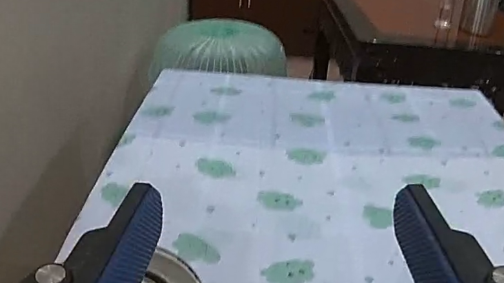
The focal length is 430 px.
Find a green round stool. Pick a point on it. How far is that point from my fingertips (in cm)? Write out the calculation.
Where the fingertips would meet: pixel (279, 196), depth: about 12.9 cm
Green round stool: pixel (207, 45), depth: about 159.5 cm
Forward = object depth - fingertip depth = 159.5 - 12.9 = 146.6 cm
Right of the fingertips: about -26.1 cm
Down from the fingertips: about -17.0 cm
Distance = sqrt(forward^2 + right^2 + down^2) = sqrt(146.6^2 + (-26.1)^2 + (-17.0)^2) = 149.9 cm
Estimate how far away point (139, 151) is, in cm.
69.5
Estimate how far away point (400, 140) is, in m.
0.796
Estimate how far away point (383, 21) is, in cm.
145.3
